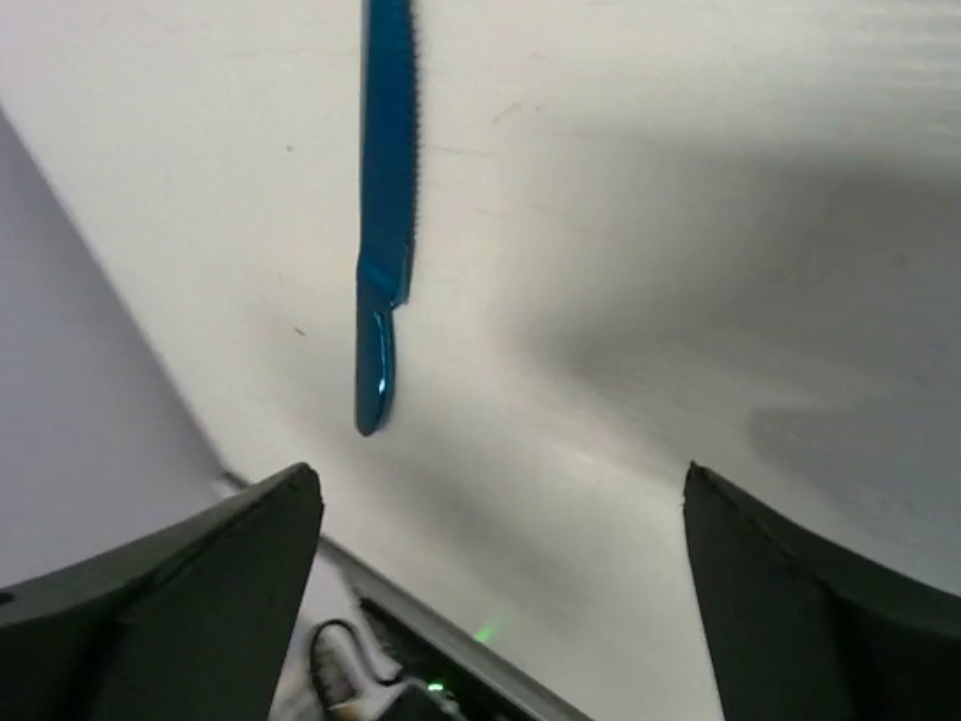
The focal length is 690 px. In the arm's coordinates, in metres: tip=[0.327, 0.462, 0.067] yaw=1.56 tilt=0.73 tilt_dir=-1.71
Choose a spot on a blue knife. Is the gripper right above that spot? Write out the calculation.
Blue knife: pixel (387, 197)
Spot straight below the gripper: (642, 362)
Offset right in the image ≈ -0.086 m
Offset up in the image ≈ 0.018 m
Image right, in the arm's axes = (cos(yaw), sin(yaw)) = (cos(1.56), sin(1.56)) = (0.011, 1.000)
Image up, in the arm's axes = (-sin(yaw), cos(yaw)) = (-1.000, 0.011)
Move = offset right × image right + offset up × image up = -0.086 × (0.011, 1.000) + 0.018 × (-1.000, 0.011) = (-0.019, -0.086) m
Target = tip + move = (0.327, 0.462) + (-0.019, -0.086) = (0.308, 0.376) m
Length of the move = √((-0.019)² + (-0.086)²) = 0.088 m
Lined up (within 0.02 m)? 0.088 ≥ 0.02, so no
